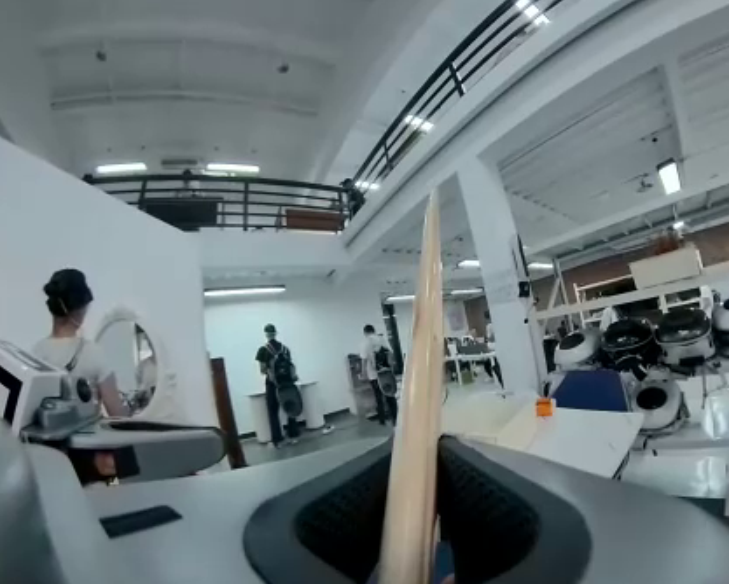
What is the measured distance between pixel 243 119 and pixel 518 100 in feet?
17.230

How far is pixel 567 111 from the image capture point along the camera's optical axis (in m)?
1.164

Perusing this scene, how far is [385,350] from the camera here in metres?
4.213

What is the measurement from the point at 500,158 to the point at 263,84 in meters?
4.459

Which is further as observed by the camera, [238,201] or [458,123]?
[238,201]

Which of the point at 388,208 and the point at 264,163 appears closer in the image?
the point at 388,208

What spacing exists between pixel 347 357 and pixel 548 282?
4585mm

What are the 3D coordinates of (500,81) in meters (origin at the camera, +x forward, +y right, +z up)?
(1.300, 0.802, 1.393)

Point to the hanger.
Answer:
(411, 443)

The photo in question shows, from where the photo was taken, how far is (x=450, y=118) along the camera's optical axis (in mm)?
1731

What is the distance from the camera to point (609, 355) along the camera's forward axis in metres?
1.059

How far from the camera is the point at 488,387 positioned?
16.967ft

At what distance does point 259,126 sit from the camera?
4.965 meters

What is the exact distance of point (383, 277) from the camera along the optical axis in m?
5.358

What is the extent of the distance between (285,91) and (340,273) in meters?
3.478

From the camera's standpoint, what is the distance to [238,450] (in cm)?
269.1

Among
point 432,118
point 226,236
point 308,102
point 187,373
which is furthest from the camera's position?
point 308,102

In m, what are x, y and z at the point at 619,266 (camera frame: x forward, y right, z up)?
(3.769, 5.072, 0.590)
